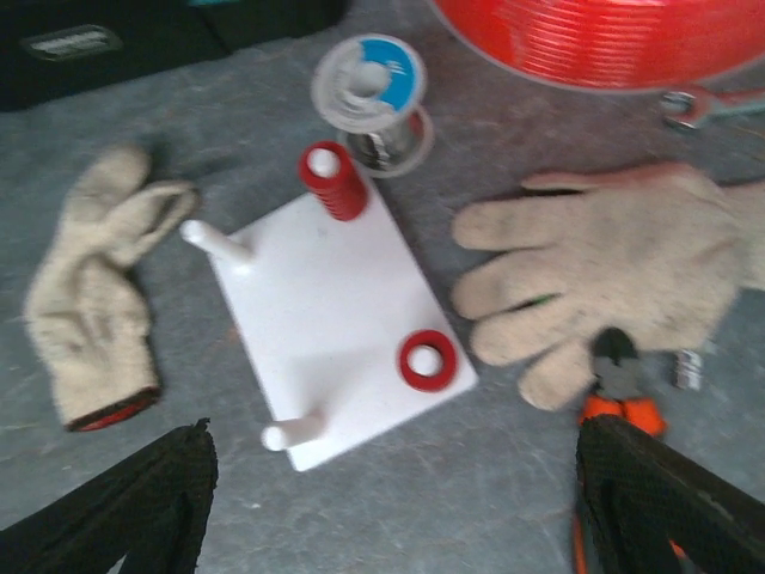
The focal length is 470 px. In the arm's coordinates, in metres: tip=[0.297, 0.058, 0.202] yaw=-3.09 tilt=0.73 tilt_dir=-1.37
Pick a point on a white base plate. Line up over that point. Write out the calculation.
White base plate: at (332, 293)
Spot straight below the gripper: (431, 419)
Gap right in the picture ≈ -0.059 m
Gap up in the picture ≈ 0.076 m
Picture right, in the arm's axes = (cos(yaw), sin(yaw)) = (cos(-3.09), sin(-3.09)) = (-0.999, -0.052)
Picture up, in the arm's axes = (-sin(yaw), cos(yaw)) = (0.052, -0.999)
Move = gap right × picture right + gap up × picture up = -0.059 × (-0.999, -0.052) + 0.076 × (0.052, -0.999) = (0.063, -0.073) m
New position = tip + move = (0.297, 0.058) + (0.063, -0.073) = (0.360, -0.015) m
Distance to move = √(0.063² + (-0.073)²) = 0.096 m
Already lined up (within 0.02 m)? 0.096 ≥ 0.02, so no
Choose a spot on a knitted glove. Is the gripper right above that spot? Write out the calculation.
Knitted glove: at (86, 313)
Spot straight below the gripper: (431, 419)
Gap right in the picture ≈ -0.227 m
Gap up in the picture ≈ 0.067 m
Picture right, in the arm's axes = (cos(yaw), sin(yaw)) = (cos(-3.09), sin(-3.09)) = (-0.999, -0.052)
Picture up, in the arm's axes = (-sin(yaw), cos(yaw)) = (0.052, -0.999)
Move = gap right × picture right + gap up × picture up = -0.227 × (-0.999, -0.052) + 0.067 × (0.052, -0.999) = (0.230, -0.055) m
New position = tip + move = (0.297, 0.058) + (0.230, -0.055) = (0.527, 0.003) m
Distance to move = √(0.230² + (-0.055)²) = 0.236 m
Lined up (within 0.02 m)? 0.236 ≥ 0.02, so no
